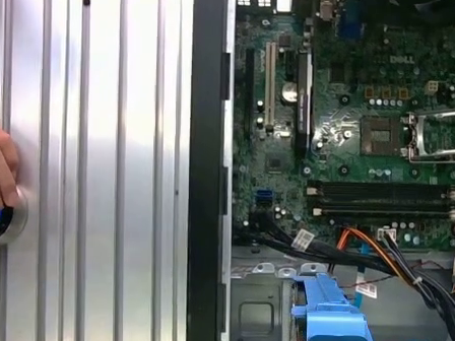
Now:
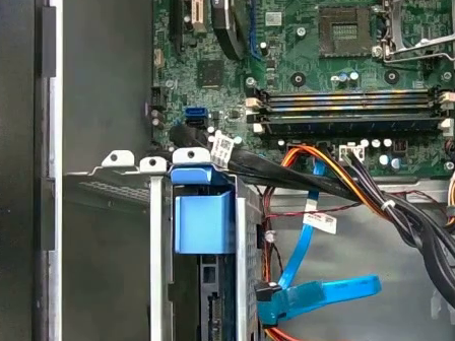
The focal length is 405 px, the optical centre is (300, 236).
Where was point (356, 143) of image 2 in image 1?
[390, 226]
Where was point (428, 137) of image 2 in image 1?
[439, 220]
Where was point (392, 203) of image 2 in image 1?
[420, 279]
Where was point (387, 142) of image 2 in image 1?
[411, 225]
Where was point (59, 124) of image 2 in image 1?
[228, 247]
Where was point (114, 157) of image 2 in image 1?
[258, 266]
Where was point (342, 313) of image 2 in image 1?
out of view
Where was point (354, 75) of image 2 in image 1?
[387, 171]
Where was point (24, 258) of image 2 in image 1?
[209, 339]
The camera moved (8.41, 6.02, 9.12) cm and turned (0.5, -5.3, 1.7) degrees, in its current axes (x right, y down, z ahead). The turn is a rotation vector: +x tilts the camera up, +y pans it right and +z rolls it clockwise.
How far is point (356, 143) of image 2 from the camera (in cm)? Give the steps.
In image 1: (390, 226)
Lens distortion: small
Without the rotation = (390, 226) rotated by (-0.5, 5.3, -1.7) degrees = (430, 226)
Parallax in y = 226 − 143 = 83 px
Pixels from centre = 226 − 236 = -10 px
Depth = (focal length × move down − pixels from centre × move ahead) ÷ parallax = (405 × 6.02 − (-10) × 9.12) ÷ 83 = (2438.1 − (-91.2)) ÷ 83 = 2529.3 ÷ 83 = 30.5 cm
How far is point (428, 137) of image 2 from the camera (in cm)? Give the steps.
In image 1: (439, 220)
Lens distortion: small
Without the rotation = (439, 220) rotated by (-0.5, 5.3, -1.7) degrees = (482, 218)
Parallax in y = 218 − 137 = 81 px
Pixels from centre = 218 − 236 = -18 px
Depth = (focal length × move down − pixels from centre × move ahead) ÷ parallax = (405 × 6.02 − (-18) × 9.12) ÷ 81 = (2438.1 − (-164.16)) ÷ 81 = 2602.26 ÷ 81 = 32.1 cm
